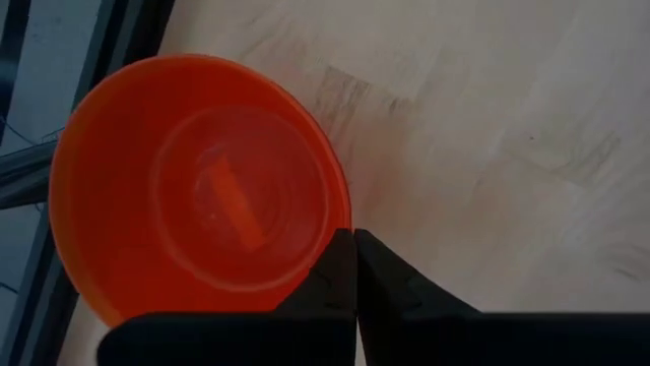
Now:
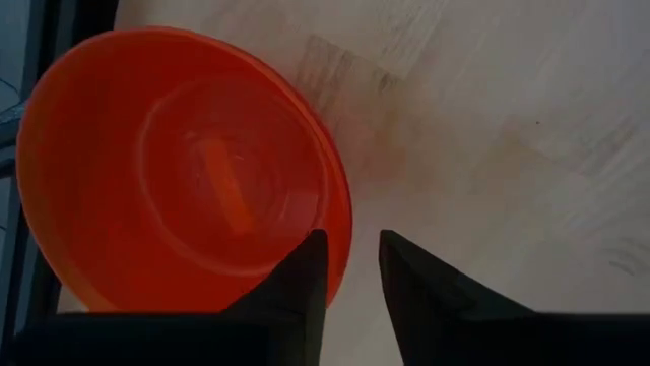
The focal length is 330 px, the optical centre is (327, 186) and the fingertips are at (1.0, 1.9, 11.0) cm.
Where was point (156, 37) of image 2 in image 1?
[191, 63]
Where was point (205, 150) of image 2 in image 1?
[216, 171]
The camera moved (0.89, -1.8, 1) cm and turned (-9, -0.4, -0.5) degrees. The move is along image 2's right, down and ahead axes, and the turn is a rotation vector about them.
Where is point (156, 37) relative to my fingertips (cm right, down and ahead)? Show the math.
Same point in image 1: (191, 63)
Lens distortion: small
Without the rotation = (191, 63) rotated by (9, 0.4, 0.5) degrees = (185, -1)
Disparity in y = -1 − 37 = -38 px
Pixels from centre = -1 − 186 = -187 px
Depth = (focal length × move down − pixels from centre × move ahead) ÷ disparity = (330 × (-1.8) − (-187) × 1) ÷ (-38) = (-594 − (-187)) ÷ (-38) = -407 ÷ (-38) = 10.7 cm
Right of the camera = (x − centre x) × depth ÷ focal length = (156 − 327) × 10.7 ÷ 330 = -5.5 cm
Down from the camera = (y − centre y) × depth ÷ focal length = (37 − 186) × 10.7 ÷ 330 = -4.8 cm
From the fingertips = (right, down, depth) − fingertips = (-5.5, -4.8, 10.7) − (1.0, 1.9, 11.0) = (-6.5, -6.7, -0.3) cm
Between the fingers? no
